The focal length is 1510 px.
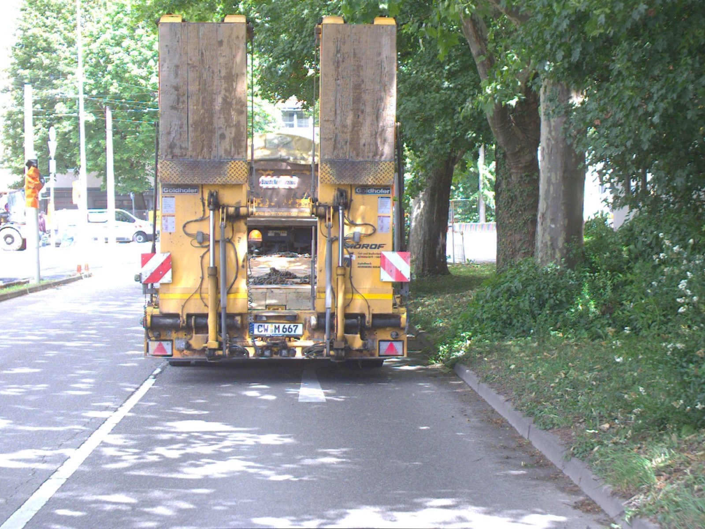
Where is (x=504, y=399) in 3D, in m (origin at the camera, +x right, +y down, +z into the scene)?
(1.28, 1.13, 12.76)

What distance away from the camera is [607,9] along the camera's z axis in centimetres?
820

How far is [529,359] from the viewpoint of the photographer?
14.7 m

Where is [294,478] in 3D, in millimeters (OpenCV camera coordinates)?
(-354, 1299, 9258)

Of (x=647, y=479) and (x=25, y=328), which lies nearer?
(x=647, y=479)

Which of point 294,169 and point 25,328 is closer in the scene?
point 25,328

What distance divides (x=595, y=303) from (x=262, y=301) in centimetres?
406

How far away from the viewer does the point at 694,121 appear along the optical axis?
9308 mm

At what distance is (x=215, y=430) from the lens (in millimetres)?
11308

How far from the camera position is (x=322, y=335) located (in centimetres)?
1421

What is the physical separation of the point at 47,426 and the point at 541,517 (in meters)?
4.80

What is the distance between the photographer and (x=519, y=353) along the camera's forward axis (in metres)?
15.3

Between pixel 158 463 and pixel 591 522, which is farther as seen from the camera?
pixel 158 463

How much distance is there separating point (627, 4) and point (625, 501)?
2611 millimetres

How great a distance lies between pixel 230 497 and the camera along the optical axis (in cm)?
857

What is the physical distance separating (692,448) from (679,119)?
2025 millimetres

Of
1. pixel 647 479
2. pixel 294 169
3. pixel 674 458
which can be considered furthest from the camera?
pixel 294 169

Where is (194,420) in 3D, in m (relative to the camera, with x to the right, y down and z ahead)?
(-1.25, 1.22, 11.87)

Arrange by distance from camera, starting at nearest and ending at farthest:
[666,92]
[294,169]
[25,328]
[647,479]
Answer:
[647,479] → [666,92] → [25,328] → [294,169]

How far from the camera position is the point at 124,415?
1212cm

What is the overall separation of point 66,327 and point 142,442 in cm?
1150

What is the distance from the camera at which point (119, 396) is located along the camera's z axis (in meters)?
13.5

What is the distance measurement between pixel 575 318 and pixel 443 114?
27.6 ft
